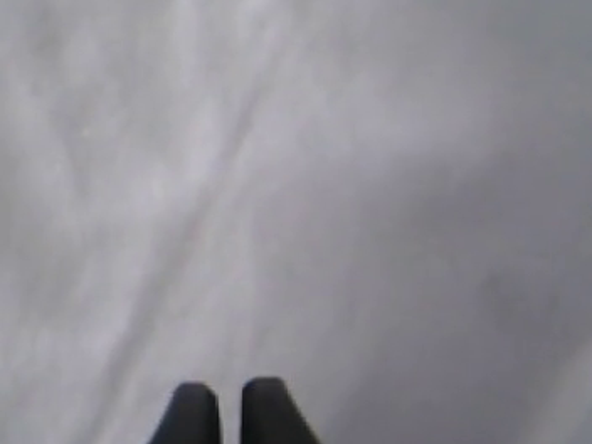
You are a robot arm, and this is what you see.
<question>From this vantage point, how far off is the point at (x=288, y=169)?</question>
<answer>approximately 13.9 cm</answer>
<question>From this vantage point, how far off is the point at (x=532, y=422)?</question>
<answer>approximately 13.8 cm</answer>
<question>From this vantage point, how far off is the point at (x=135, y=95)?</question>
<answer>approximately 14.1 cm</answer>
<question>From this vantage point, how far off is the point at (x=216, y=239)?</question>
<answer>approximately 14.2 cm</answer>
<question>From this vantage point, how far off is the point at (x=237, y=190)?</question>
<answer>approximately 14.1 cm</answer>
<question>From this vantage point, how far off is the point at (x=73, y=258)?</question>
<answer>approximately 14.7 cm</answer>
